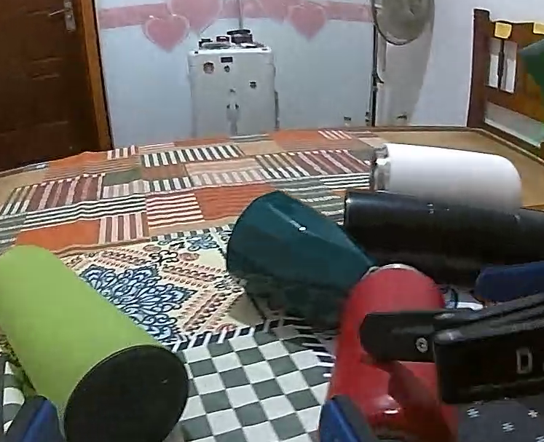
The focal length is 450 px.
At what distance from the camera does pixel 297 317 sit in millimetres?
298

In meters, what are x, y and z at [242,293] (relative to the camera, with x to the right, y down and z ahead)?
(-0.021, 0.053, 0.326)

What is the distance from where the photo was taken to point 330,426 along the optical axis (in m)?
0.106

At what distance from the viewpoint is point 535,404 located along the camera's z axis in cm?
21.3

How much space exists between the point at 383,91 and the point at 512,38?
3.019 ft

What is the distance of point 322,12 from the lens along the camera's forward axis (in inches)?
86.51

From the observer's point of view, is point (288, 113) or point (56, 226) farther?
point (288, 113)

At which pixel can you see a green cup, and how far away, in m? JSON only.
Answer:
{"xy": [89, 342], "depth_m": 0.174}

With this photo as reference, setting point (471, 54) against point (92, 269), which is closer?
point (92, 269)

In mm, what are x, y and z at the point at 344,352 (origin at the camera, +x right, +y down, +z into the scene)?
(33, 56, 189)

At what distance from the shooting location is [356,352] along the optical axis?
181 millimetres

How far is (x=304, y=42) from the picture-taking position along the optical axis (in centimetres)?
223.4

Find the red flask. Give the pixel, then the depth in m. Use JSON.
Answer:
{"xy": [379, 390], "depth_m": 0.154}

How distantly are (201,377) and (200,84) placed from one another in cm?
172.5

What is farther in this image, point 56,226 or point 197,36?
point 197,36

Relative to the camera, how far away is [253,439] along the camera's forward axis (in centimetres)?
20.1

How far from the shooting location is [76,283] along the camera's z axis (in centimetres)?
23.3

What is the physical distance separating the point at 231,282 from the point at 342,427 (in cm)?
24.6

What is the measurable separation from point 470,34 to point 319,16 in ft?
2.673
